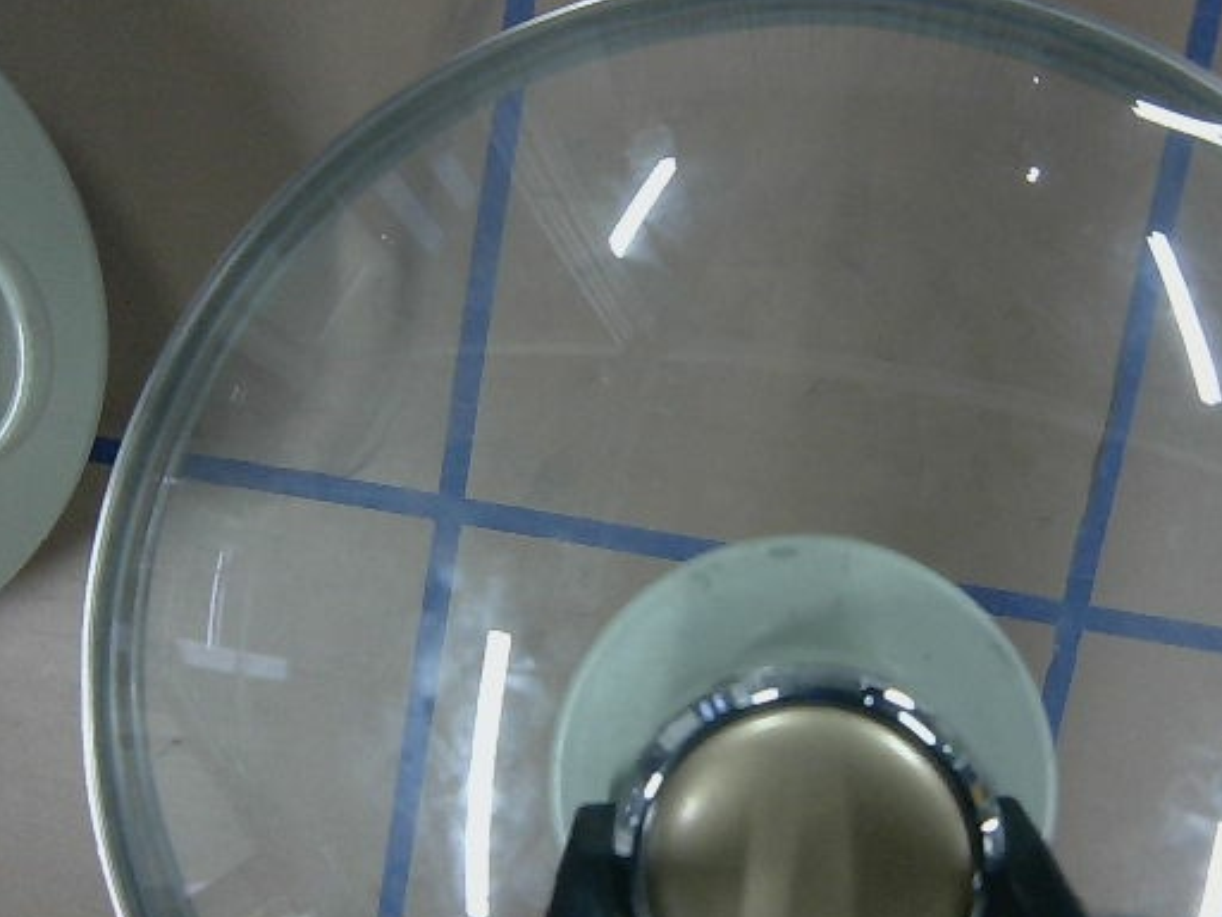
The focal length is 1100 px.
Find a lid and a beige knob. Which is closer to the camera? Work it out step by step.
Lid: at (910, 263), depth ~ 37.8 cm
Beige knob: at (805, 860), depth ~ 13.8 cm
Comparison: 13.8 < 37.8
Closer: beige knob
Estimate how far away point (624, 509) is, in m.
0.41
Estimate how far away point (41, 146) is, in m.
0.35
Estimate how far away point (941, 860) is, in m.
0.14
